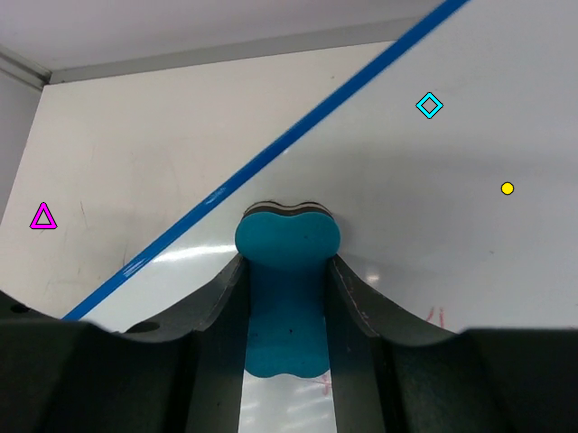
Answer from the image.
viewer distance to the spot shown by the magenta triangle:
0.452 meters
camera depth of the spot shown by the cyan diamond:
0.131 meters
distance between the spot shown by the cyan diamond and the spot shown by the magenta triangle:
0.494 meters
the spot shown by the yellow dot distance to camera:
0.138 meters
